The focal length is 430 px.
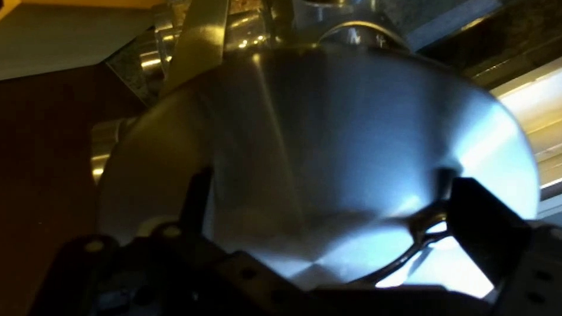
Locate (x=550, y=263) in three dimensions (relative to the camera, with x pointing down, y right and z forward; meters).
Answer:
(0.023, 0.060, 0.102)

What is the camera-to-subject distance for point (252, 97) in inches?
5.71

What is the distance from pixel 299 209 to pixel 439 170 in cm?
5.1

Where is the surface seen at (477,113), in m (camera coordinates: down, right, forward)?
(-0.015, 0.066, 0.152)

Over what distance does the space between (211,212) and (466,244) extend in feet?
0.287

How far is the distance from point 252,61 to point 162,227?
0.061 m

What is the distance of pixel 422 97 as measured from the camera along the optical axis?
0.483ft

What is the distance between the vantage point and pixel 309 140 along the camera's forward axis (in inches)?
5.95

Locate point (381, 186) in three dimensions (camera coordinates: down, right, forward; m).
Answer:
(0.010, 0.036, 0.159)

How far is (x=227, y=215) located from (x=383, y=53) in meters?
0.079

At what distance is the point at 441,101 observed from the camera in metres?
0.149

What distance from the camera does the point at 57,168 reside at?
35.7cm

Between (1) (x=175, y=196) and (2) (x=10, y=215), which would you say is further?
(2) (x=10, y=215)

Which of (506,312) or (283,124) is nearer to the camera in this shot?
(506,312)

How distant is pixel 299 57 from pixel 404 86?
36 millimetres

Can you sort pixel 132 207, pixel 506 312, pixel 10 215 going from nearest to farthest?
pixel 506 312, pixel 132 207, pixel 10 215

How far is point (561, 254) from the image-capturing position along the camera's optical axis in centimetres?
11.2

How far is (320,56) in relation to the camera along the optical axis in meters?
0.140

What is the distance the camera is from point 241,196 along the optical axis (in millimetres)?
159

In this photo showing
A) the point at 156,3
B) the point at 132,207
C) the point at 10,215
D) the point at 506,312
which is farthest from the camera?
the point at 156,3

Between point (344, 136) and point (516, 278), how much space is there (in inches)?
2.76

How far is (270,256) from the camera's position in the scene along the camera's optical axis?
16.6 centimetres

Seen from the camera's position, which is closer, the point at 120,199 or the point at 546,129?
the point at 120,199
